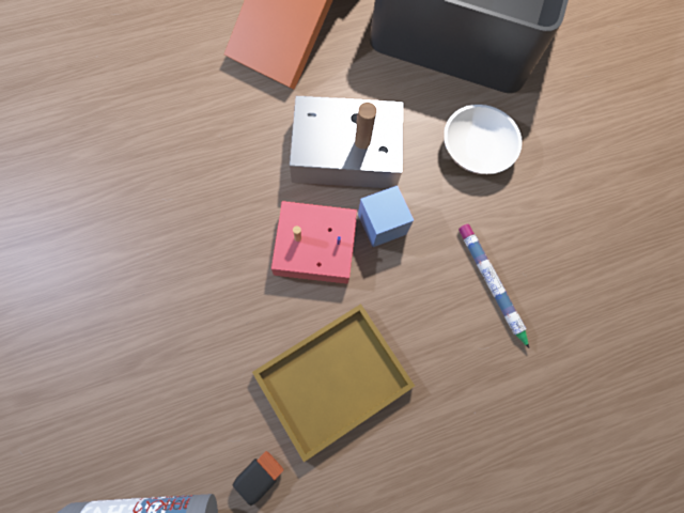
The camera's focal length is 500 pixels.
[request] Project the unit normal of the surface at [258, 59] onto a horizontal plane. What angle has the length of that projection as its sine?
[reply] 31°.
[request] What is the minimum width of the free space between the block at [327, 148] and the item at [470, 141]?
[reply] 4.9 centimetres.
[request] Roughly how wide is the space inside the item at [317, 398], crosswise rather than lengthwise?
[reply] 8.5 centimetres.
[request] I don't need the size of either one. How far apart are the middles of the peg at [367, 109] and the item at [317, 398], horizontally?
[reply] 24.4 centimetres.
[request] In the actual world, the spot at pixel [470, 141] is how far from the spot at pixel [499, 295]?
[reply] 18.3 centimetres.
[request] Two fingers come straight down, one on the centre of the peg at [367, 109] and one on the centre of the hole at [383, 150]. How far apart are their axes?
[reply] 2.4 centimetres.
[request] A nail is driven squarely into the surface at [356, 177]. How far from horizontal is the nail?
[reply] 0°.
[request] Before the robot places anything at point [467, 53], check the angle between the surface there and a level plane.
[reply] 90°.
